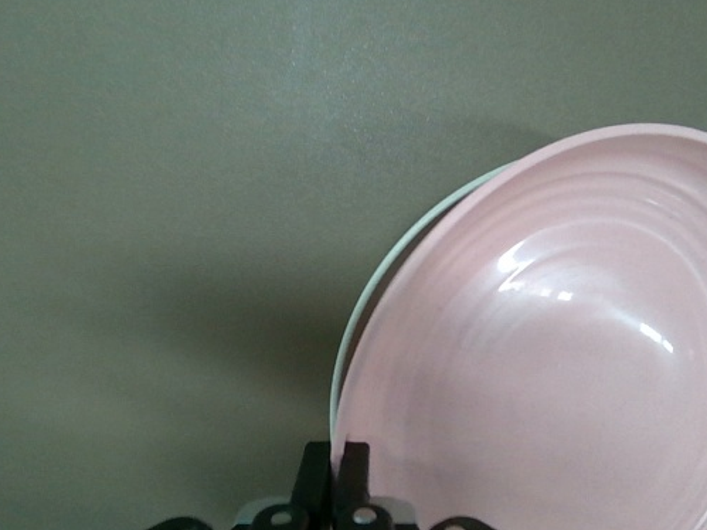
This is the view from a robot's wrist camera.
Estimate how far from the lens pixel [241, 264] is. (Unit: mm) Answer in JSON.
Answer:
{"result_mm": 213}
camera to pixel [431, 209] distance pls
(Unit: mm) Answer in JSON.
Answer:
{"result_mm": 204}
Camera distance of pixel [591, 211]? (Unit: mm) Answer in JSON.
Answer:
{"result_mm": 192}
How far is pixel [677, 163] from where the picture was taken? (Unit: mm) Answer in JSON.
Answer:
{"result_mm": 184}
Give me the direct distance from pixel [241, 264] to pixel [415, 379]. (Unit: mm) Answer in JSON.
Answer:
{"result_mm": 80}
